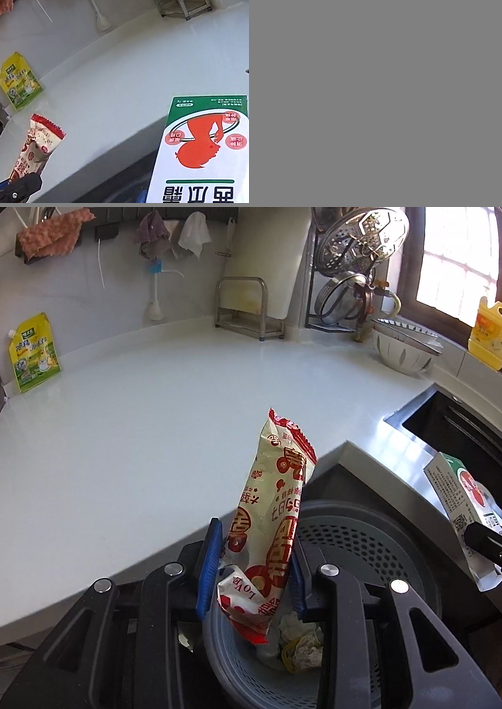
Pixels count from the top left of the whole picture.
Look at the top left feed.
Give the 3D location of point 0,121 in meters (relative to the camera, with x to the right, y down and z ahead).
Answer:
(-0.451, 0.049, 0.764)

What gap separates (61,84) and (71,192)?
46.8 centimetres

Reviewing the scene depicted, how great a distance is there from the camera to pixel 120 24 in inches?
31.32

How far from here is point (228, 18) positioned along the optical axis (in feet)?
1.54

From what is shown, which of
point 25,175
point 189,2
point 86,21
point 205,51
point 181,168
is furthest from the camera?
point 86,21

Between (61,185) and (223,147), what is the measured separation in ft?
0.77

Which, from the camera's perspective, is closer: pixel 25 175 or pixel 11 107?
pixel 25 175

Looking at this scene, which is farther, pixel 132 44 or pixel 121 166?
pixel 132 44

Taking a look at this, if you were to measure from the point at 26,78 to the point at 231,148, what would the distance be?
2.622 feet

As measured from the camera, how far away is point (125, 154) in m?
0.28

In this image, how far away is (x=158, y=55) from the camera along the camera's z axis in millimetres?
457

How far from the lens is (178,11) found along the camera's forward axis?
2.096 feet

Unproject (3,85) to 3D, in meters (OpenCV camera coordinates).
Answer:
(-0.444, -0.072, 0.778)

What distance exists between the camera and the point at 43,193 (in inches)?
11.26

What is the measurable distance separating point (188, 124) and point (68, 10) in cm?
73.6

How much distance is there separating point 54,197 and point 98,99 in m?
0.19

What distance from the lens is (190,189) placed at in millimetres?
100

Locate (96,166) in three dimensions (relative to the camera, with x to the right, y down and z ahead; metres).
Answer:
(-0.037, 0.078, 0.284)

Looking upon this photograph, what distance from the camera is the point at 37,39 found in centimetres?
76.9

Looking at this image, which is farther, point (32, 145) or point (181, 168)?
point (32, 145)

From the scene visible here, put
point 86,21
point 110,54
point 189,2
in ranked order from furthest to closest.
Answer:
point 86,21 → point 110,54 → point 189,2

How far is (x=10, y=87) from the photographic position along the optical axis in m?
0.78

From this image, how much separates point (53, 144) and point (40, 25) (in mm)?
658
